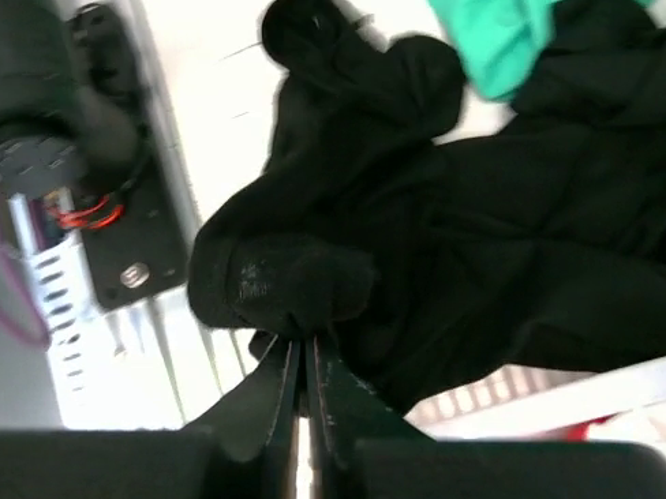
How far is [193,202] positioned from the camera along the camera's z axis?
34.0 cm

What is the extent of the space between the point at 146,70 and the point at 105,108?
8.2cm

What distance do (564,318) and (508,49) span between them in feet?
0.492

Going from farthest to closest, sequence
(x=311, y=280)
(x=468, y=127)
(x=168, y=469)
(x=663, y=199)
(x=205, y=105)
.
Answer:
1. (x=205, y=105)
2. (x=468, y=127)
3. (x=663, y=199)
4. (x=311, y=280)
5. (x=168, y=469)

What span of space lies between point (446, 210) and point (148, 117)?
197 millimetres

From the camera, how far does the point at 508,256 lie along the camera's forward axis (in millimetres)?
272

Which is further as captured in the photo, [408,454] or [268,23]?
[268,23]

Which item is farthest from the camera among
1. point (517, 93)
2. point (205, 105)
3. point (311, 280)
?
point (205, 105)

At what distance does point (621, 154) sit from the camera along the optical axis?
10.85 inches

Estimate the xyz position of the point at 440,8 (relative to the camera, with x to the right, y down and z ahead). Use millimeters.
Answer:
(62, -140, 319)

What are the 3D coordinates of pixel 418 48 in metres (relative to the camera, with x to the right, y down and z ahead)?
(0.048, -0.114, 0.309)

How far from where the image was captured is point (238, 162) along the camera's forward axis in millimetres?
339

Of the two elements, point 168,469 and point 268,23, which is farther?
point 268,23

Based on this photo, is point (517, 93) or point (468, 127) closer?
point (517, 93)

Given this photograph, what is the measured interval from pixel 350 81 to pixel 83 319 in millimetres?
228

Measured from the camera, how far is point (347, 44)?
321 mm

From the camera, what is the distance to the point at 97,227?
334 millimetres

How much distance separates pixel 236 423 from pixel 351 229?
20.9cm

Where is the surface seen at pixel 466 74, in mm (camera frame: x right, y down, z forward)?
(75, -99, 310)

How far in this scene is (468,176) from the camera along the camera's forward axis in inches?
11.56

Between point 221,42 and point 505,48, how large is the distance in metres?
0.176

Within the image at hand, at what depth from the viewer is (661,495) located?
0.105ft

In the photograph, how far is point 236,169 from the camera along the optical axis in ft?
1.110
